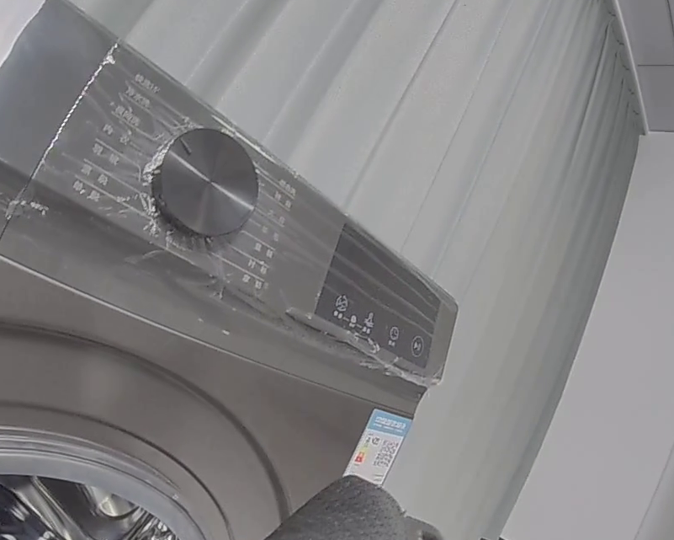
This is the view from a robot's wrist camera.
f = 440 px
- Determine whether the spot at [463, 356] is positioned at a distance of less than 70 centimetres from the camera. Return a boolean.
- False
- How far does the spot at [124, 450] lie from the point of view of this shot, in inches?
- 9.8 inches.
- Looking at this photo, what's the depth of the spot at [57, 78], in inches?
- 7.2 inches.
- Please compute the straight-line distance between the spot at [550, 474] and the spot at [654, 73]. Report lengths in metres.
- 2.474 metres.
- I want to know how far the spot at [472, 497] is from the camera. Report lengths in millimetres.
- 1803 millimetres.
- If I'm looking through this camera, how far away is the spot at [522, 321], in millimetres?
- 1718 millimetres.
